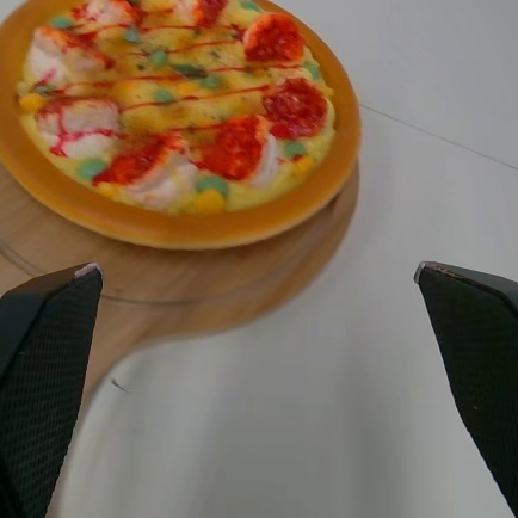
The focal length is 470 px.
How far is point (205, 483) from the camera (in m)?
0.153
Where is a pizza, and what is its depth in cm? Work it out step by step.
Position in the image: (176, 97)
Endpoints: (16, 97), (331, 88)
Apparent size = sqrt((331 - 16)^2 + (97 - 88)^2) = 315 px
True size: about 13.8 cm
Depth = focal length * true size / apparent size = 470 * 13.8 / 315 = 20.6 cm
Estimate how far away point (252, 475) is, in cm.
15.7
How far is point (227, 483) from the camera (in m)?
0.154
